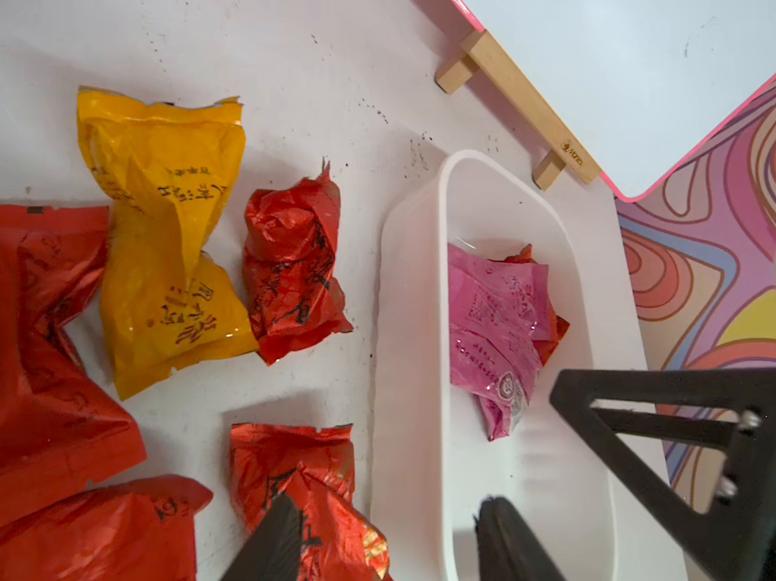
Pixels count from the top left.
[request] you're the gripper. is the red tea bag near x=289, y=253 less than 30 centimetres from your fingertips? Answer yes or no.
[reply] Yes
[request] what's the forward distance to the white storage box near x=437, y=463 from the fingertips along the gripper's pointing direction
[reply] 7.9 centimetres
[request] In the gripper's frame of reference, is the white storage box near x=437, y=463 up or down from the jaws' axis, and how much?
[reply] Down 7.4 centimetres
